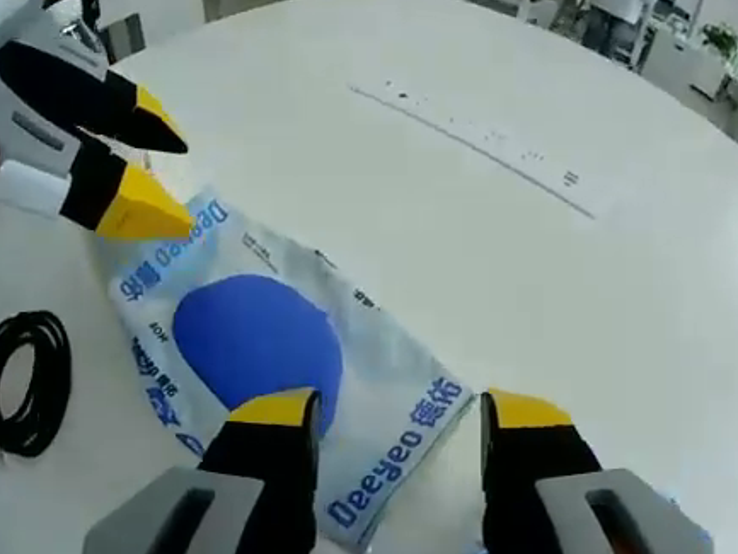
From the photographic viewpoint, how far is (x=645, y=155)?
33.2 cm

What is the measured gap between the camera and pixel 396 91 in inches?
14.33

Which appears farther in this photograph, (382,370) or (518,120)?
(518,120)

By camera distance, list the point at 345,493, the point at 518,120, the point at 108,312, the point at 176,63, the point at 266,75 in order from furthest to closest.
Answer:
the point at 176,63 > the point at 266,75 > the point at 518,120 > the point at 108,312 > the point at 345,493

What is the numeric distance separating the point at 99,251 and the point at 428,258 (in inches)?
9.88

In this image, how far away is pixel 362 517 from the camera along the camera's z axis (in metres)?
0.13

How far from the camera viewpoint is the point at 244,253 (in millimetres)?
214

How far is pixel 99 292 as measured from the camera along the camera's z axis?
20.6 centimetres

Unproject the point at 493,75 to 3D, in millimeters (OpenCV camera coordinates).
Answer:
(166, -268, 410)

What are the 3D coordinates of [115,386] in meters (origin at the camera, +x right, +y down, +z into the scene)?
(-0.153, 0.070, 0.172)

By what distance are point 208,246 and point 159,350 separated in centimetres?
7.4

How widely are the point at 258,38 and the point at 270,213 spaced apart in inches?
16.28

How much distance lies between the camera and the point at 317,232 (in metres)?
0.24

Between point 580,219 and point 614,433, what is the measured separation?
17.7 centimetres

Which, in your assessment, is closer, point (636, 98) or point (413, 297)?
point (413, 297)

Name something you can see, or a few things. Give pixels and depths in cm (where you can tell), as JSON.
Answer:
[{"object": "coiled black cable", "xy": [26, 375]}, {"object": "bag", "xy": [287, 375], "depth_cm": 17.4}]

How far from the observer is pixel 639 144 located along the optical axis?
1.142ft

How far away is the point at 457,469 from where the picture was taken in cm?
16.1
